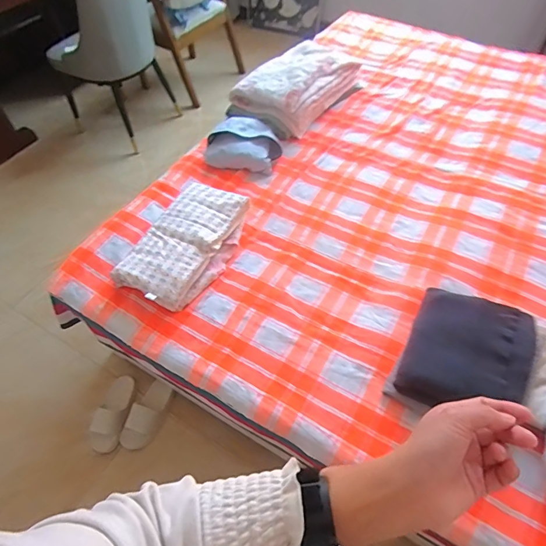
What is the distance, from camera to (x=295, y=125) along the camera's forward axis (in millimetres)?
1460

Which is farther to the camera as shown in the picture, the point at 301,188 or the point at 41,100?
the point at 41,100

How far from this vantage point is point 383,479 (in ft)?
0.97

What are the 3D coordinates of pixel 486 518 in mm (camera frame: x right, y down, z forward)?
(405, 465, 758)

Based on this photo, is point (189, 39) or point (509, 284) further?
point (189, 39)

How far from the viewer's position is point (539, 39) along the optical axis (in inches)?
87.60

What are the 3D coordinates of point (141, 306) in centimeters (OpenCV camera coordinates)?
(-36.4, 9.3, 111.0)

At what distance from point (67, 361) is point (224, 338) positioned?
0.94 m

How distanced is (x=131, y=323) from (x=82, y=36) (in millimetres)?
1489

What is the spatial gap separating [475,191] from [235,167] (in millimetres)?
785

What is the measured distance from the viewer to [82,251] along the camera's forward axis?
1.20 meters

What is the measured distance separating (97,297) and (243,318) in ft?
1.40

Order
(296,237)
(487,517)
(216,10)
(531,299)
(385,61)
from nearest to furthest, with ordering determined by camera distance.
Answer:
(487,517) < (531,299) < (296,237) < (385,61) < (216,10)

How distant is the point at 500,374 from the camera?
812mm

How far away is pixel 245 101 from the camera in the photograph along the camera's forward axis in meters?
1.51

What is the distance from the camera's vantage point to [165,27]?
7.110 ft

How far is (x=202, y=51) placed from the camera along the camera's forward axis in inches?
99.01

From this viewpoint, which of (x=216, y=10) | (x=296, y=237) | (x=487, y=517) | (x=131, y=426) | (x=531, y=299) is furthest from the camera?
(x=216, y=10)

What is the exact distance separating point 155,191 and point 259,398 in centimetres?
78.2

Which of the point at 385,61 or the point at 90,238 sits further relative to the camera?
the point at 385,61

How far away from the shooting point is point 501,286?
40.02 inches

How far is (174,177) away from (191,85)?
55.64 inches

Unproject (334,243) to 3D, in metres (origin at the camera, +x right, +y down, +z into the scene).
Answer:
(0.183, -0.090, 1.194)
